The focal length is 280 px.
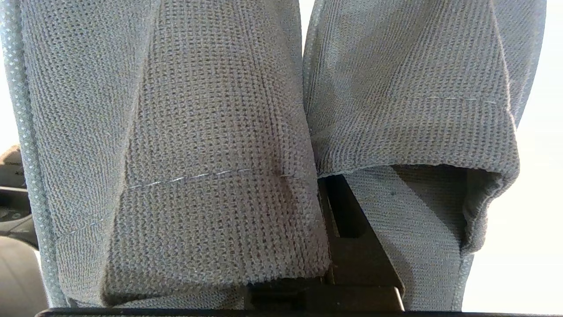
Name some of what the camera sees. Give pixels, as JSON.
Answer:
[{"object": "slippers", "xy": [176, 132]}]

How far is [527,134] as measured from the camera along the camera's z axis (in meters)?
0.457
